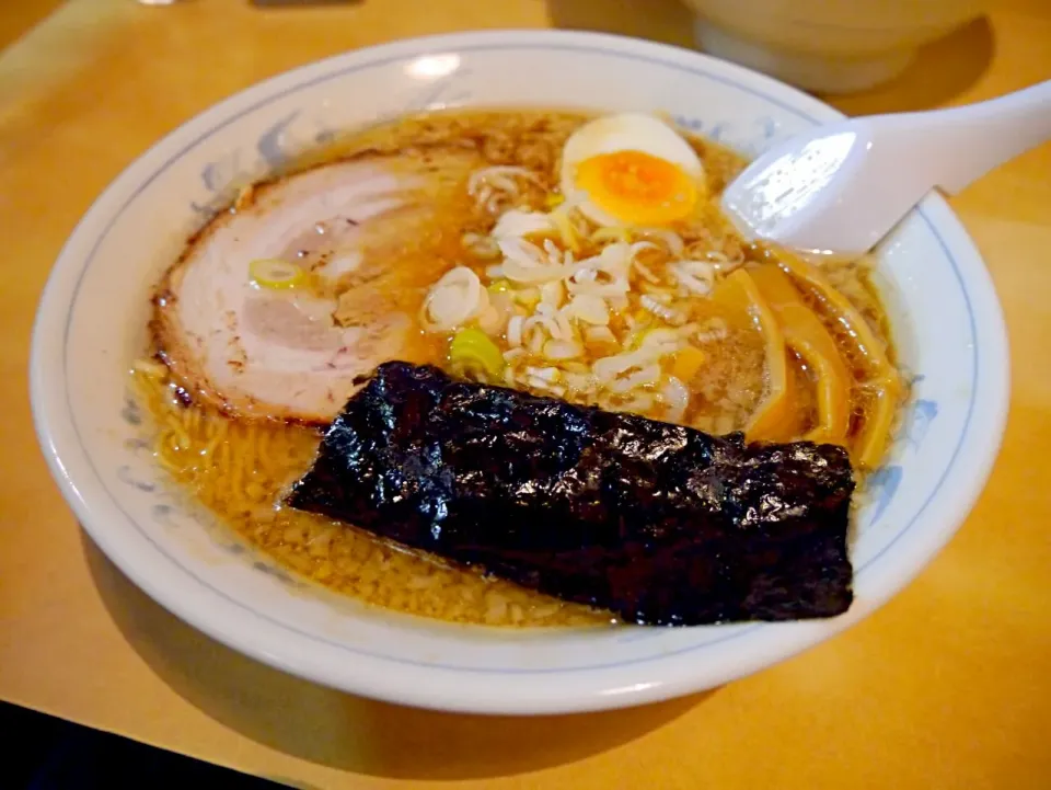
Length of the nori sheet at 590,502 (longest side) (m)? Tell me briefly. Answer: Estimated 0.105 m.
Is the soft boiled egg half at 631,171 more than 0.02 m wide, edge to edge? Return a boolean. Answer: True
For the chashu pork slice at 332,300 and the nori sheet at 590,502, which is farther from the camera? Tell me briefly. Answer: The chashu pork slice, by depth.
